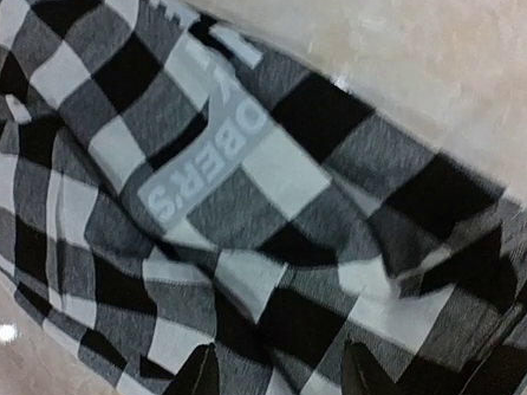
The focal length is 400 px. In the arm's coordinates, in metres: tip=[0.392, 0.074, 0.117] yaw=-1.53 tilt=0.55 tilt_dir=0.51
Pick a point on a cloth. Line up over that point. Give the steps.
Cloth: pixel (171, 190)
Where the gripper would land: (328, 280)
Gap right in the image ≈ -0.074 m
Gap up in the image ≈ 0.041 m
Image right, in the arm's axes = (cos(yaw), sin(yaw)) = (cos(-1.53), sin(-1.53)) = (0.041, -0.999)
Image up, in the arm's axes = (-sin(yaw), cos(yaw)) = (0.999, 0.041)
Move = gap right × image right + gap up × image up = -0.074 × (0.041, -0.999) + 0.041 × (0.999, 0.041) = (0.038, 0.076) m
Goal = tip + move = (0.392, 0.074) + (0.038, 0.076) = (0.430, 0.150) m
Length of the move = √(0.038² + 0.076²) = 0.085 m
Already lined up (within 0.02 m)? 0.085 ≥ 0.02, so no
